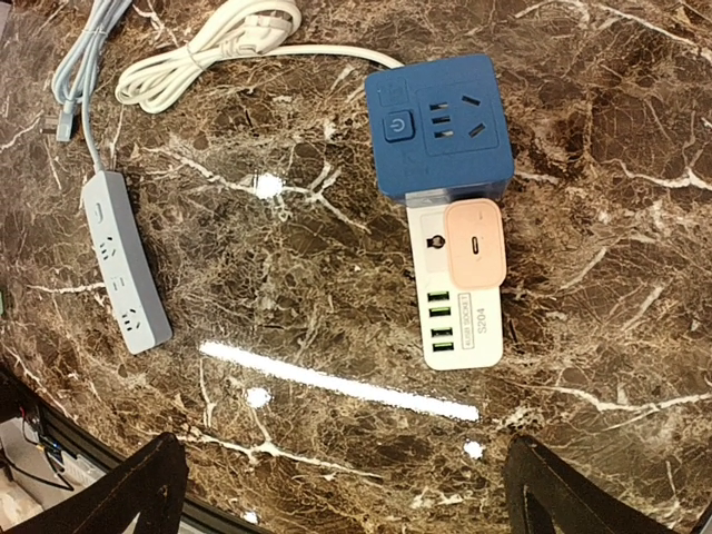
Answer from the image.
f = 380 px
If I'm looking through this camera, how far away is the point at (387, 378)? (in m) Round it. Around 0.27 m.
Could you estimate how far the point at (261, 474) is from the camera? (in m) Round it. Its depth is about 0.31 m.
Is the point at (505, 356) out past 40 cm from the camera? No.
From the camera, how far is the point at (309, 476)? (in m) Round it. Close to 0.30 m.
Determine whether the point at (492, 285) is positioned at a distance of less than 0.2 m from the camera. Yes.
